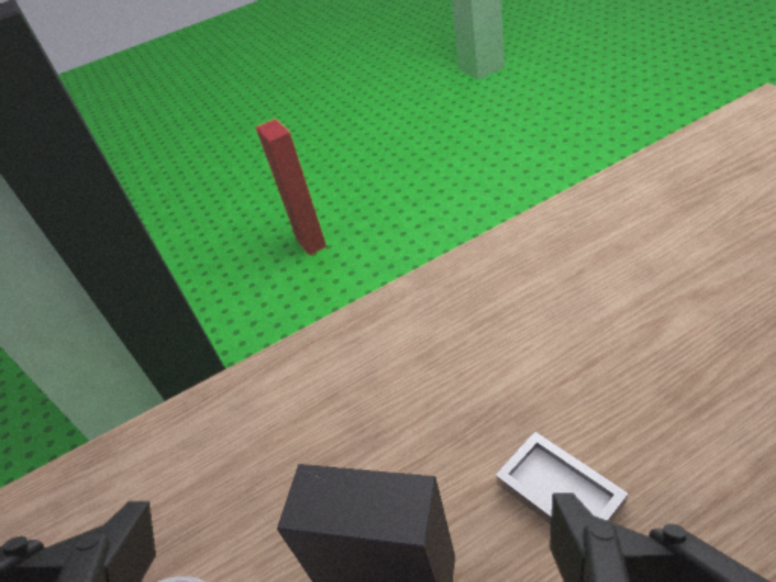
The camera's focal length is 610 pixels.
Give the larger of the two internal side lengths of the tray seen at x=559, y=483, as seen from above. roughly 2.8 inches
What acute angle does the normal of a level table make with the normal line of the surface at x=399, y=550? roughly 89°
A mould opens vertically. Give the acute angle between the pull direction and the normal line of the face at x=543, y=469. roughly 0°
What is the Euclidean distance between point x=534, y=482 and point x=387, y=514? roughly 6.7 inches
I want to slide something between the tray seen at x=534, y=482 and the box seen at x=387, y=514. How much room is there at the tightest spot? roughly 2.7 inches
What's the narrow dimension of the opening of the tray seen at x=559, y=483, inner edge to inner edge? roughly 1.5 inches
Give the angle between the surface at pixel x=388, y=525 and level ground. roughly 0°
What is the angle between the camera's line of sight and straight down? roughly 47°
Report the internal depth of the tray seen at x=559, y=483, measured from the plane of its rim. roughly 0.3 inches
